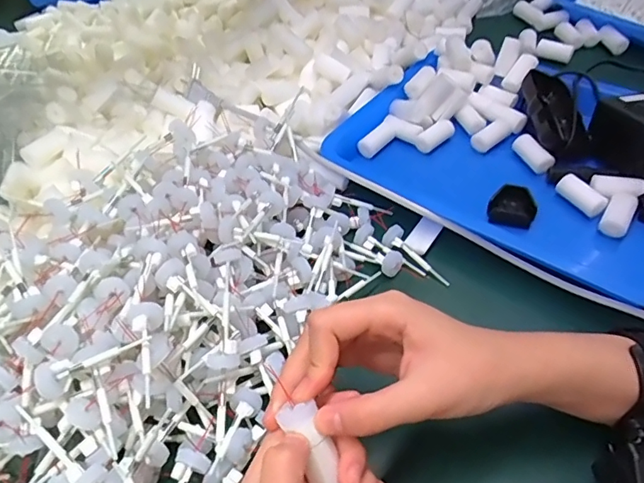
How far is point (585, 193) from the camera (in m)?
0.428
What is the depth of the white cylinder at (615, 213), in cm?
42.3
